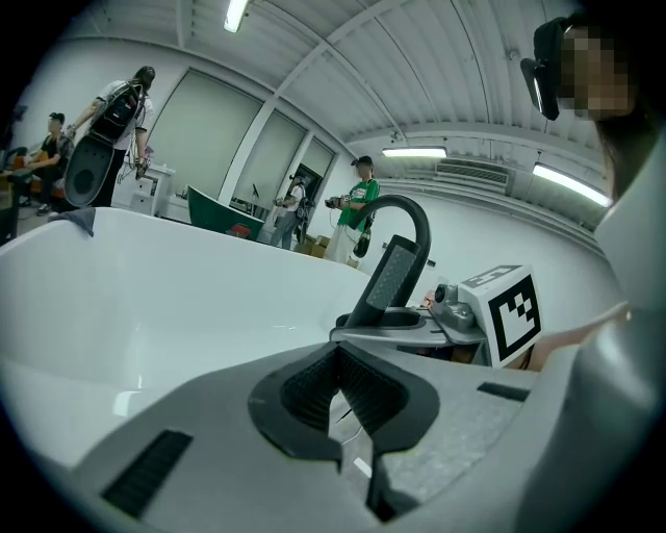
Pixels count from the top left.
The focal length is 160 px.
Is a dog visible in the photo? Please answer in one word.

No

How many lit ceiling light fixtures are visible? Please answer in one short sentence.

There are three lit ceiling light fixtures visible.

Tell me how far into the scene the point at (228, 264) sits, measured from the camera. Round it.

roughly 2 feet

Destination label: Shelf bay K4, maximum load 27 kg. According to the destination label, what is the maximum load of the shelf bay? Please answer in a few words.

27 kg

distance from camera to the point at (263, 142)? Round it.

roughly 8 feet

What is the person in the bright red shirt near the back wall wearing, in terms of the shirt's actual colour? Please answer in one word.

Green

Is the point at (203, 264) nearer the camera than the tub near (239, 281) is? (Y/N)

Y

